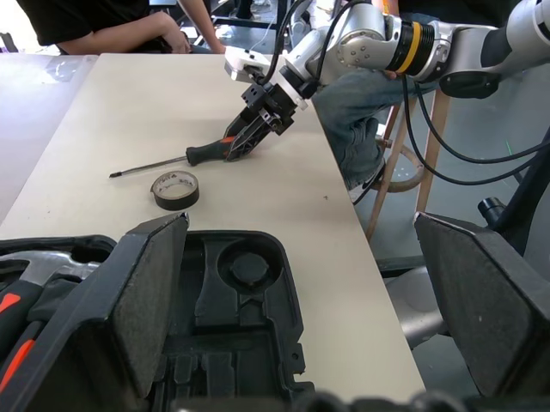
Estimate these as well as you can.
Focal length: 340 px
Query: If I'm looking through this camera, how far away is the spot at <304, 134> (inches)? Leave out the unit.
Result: 19.3
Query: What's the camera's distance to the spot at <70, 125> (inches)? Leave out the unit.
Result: 18.5
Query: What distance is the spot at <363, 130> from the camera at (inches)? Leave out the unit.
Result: 37.6
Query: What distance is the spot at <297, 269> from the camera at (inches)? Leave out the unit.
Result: 12.9
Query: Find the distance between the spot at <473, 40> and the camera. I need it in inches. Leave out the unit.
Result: 13.8
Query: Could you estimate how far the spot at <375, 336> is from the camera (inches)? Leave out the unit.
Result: 11.3
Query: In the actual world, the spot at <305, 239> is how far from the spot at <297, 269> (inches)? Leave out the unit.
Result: 1.6
